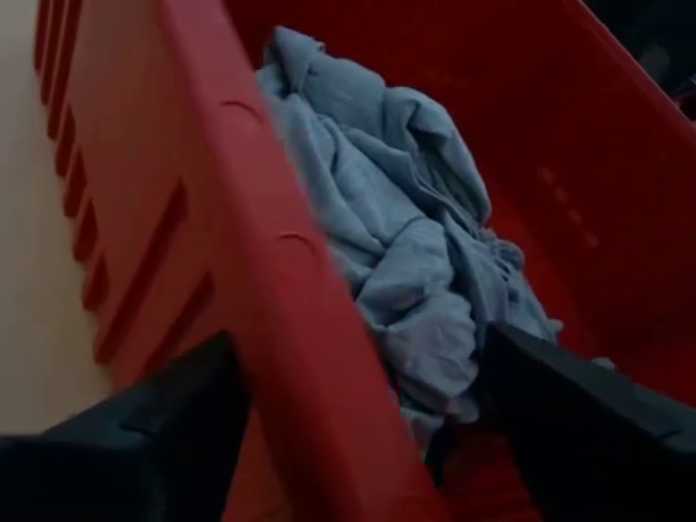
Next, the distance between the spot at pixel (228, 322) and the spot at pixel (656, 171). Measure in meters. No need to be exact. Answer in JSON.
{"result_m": 0.52}
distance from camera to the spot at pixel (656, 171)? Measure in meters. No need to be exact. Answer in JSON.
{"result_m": 0.48}
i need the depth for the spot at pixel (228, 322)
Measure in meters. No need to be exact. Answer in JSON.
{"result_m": 0.10}
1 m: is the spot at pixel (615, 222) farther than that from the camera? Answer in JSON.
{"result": false}
